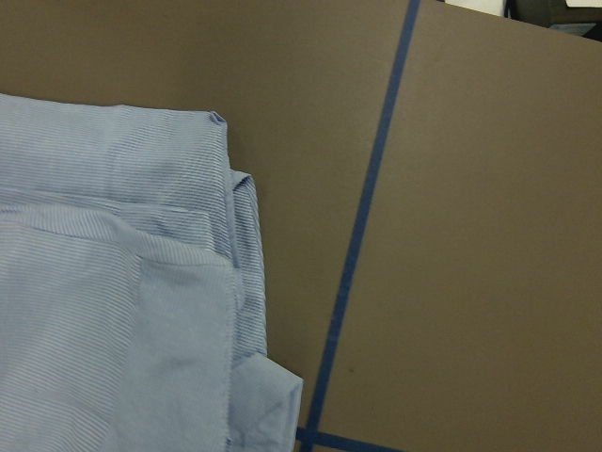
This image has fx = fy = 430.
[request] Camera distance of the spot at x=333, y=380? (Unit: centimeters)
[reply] 35.4 cm
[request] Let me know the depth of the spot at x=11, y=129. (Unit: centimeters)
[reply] 34.5 cm
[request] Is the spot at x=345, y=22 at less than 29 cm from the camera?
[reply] no
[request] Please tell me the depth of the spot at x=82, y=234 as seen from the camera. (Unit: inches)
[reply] 12.5 in
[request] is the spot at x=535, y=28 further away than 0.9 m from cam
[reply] no
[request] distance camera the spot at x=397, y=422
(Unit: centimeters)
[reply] 35.3 cm
